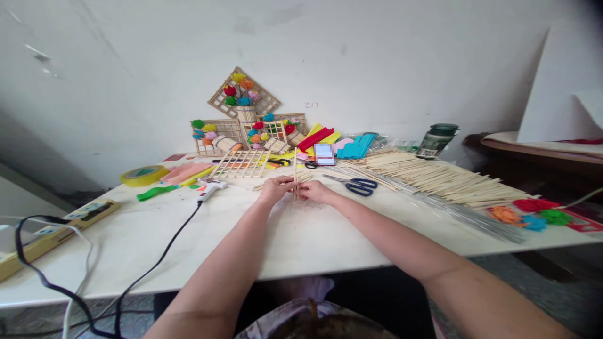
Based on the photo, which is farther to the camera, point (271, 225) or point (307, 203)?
point (307, 203)

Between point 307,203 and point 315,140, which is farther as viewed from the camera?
point 315,140

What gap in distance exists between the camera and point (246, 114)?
63.9 centimetres

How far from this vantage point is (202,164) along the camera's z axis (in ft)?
1.99

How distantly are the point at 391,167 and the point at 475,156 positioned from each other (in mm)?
1007

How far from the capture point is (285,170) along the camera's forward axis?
1.806 ft

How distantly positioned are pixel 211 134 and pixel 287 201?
20.34 inches

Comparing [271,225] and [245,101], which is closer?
[271,225]

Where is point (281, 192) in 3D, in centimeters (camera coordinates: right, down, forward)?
(-3.4, 7.3, 33.5)

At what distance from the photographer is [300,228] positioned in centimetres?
32.2

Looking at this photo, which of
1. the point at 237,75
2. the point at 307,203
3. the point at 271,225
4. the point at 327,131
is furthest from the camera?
the point at 327,131

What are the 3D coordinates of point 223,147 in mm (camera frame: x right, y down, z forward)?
(-336, -129, 682)

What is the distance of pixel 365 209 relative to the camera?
29.4cm

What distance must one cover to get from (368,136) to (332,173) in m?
0.37

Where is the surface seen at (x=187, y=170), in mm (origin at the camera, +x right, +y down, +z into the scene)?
(-413, 14, 557)

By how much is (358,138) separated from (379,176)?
0.34 m

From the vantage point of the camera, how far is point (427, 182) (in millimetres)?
427

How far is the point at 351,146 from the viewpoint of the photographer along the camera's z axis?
672 mm

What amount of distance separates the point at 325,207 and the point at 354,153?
359 millimetres

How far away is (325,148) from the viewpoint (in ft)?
2.08

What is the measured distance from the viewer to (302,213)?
35.8cm

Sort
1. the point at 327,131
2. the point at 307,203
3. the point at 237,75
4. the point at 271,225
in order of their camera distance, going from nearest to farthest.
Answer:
the point at 271,225
the point at 307,203
the point at 237,75
the point at 327,131

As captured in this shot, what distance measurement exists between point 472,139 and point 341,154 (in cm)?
91.5
